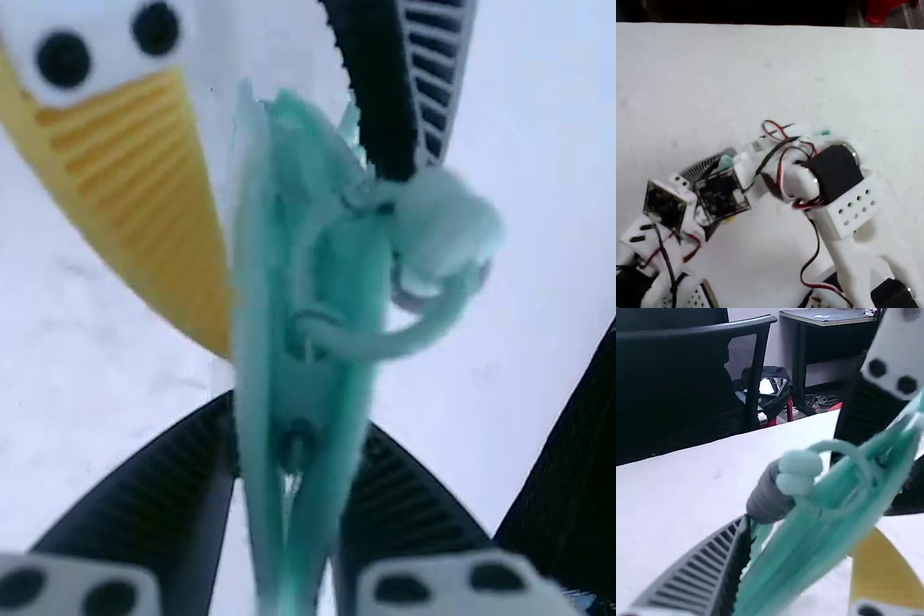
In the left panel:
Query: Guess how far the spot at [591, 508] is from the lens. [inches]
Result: The camera is 25.7in from the spot at [591, 508].
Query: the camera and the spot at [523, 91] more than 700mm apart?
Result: no
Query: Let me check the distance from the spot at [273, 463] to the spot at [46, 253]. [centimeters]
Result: approx 18.9cm
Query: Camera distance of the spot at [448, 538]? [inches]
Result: 3.4in.
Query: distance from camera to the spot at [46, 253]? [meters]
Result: Close to 0.258m.
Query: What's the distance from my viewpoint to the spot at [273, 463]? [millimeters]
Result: Roughly 114mm from the viewpoint.
